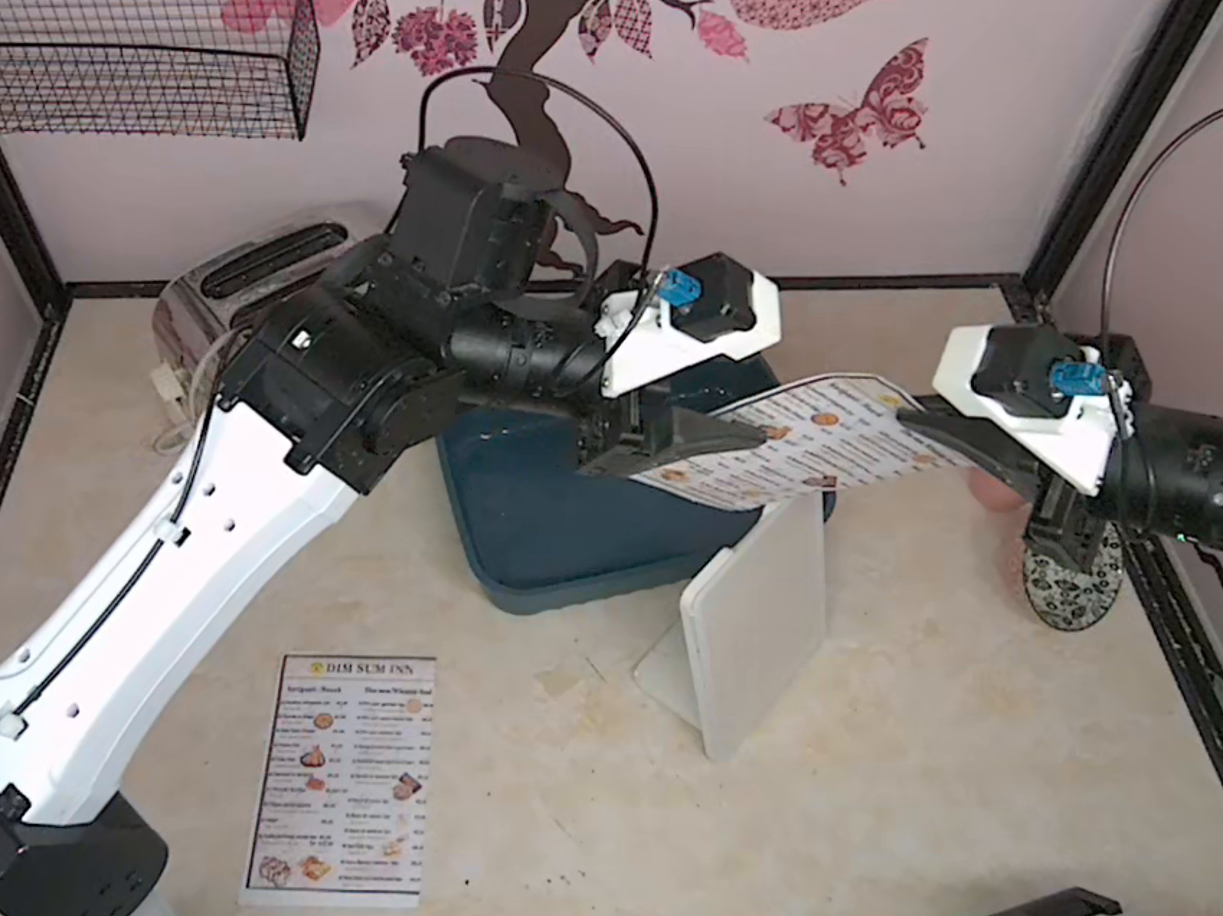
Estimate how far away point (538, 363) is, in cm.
51.0
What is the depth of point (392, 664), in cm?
93.5
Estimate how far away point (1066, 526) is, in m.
0.456
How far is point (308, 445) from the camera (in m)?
0.427
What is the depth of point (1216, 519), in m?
0.434
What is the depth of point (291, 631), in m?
0.973
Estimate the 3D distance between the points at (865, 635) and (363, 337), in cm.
66.7
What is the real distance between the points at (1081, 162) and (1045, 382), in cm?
89.2
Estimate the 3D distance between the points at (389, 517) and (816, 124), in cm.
62.3
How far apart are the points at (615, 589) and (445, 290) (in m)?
0.560
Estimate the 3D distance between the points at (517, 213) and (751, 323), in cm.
11.5
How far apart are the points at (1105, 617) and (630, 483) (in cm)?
55.0
